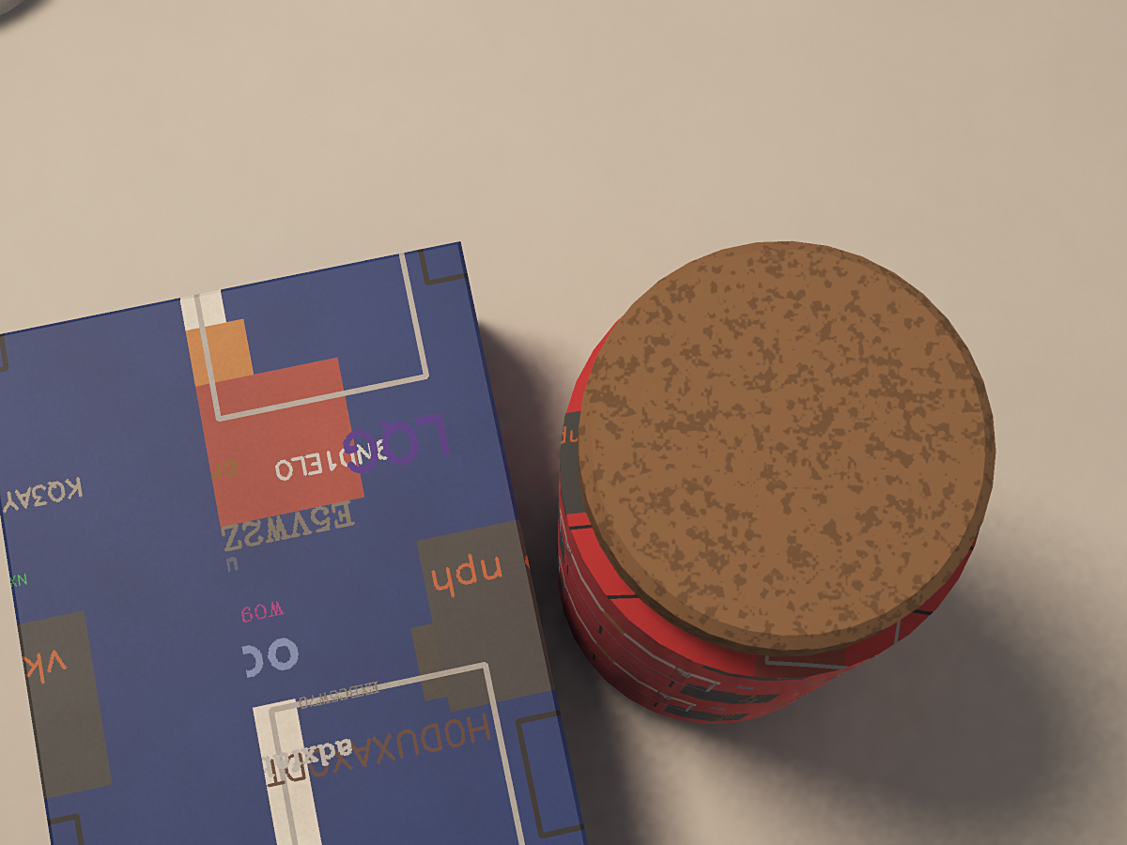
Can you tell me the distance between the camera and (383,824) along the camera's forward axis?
371 mm

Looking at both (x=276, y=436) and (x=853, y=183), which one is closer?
(x=276, y=436)

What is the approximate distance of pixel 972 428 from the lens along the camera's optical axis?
29.5 centimetres

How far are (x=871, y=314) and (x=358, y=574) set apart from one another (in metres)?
0.130

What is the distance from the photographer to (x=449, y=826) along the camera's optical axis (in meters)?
0.371

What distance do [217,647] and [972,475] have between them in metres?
0.160

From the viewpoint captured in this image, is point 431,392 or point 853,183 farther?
point 853,183

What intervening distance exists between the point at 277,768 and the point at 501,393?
0.114 m

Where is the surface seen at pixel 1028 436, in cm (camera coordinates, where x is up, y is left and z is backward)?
(-0.3, -10.9, -45.0)

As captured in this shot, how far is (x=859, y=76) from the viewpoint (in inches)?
18.43

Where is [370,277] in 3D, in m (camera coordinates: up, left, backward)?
(0.030, 0.039, -0.394)

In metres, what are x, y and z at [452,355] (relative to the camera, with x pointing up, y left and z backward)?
(0.014, 0.023, -0.391)

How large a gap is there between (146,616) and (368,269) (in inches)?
3.26

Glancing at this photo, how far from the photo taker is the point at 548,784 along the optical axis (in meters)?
0.373

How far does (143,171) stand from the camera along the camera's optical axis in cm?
46.2

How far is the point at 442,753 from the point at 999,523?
14.9 cm

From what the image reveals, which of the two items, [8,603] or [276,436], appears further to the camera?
[8,603]

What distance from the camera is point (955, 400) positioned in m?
0.296

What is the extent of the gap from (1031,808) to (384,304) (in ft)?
0.602

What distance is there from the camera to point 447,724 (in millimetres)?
375

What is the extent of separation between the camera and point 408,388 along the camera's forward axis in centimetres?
39.0
